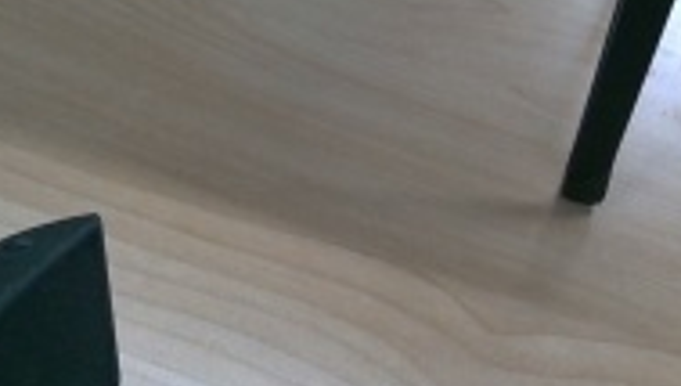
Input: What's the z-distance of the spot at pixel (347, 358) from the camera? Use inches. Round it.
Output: 9
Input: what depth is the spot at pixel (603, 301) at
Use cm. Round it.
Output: 24
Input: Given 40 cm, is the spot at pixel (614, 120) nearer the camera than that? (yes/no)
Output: Yes.
